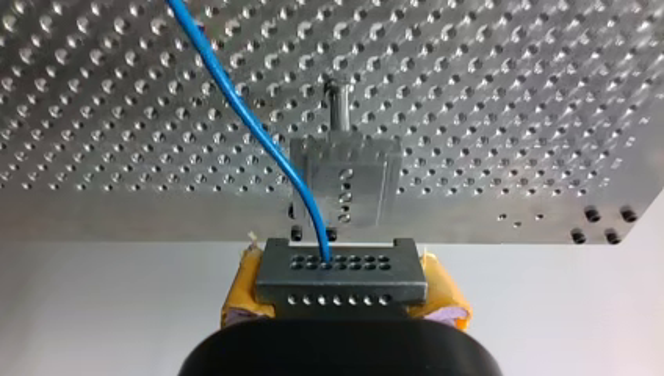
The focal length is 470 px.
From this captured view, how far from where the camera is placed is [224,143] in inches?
12.92

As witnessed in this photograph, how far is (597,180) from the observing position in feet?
1.181

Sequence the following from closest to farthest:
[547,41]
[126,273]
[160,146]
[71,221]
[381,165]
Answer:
1. [381,165]
2. [547,41]
3. [160,146]
4. [71,221]
5. [126,273]

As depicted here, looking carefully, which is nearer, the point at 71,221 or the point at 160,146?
the point at 160,146

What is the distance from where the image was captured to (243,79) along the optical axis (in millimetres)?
289

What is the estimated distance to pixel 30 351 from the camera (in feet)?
1.972

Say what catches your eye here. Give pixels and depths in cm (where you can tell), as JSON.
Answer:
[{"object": "cable", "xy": [259, 133]}, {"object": "connector", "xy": [340, 274], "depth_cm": 11.5}]

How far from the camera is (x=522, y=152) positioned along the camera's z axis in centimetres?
34.0

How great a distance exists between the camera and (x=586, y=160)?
343mm

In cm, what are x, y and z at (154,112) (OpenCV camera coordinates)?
(-11.8, -5.8, 31.0)

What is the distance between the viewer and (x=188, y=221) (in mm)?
393

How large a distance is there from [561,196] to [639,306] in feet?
1.382

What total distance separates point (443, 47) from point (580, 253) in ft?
1.558

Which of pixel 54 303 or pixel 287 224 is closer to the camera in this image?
pixel 287 224

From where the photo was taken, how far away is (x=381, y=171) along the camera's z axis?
18.9 cm

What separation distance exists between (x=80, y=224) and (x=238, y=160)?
0.524 ft

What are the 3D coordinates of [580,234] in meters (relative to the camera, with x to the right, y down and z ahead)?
(0.213, 0.028, 0.409)

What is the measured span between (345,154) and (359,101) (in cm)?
12.7
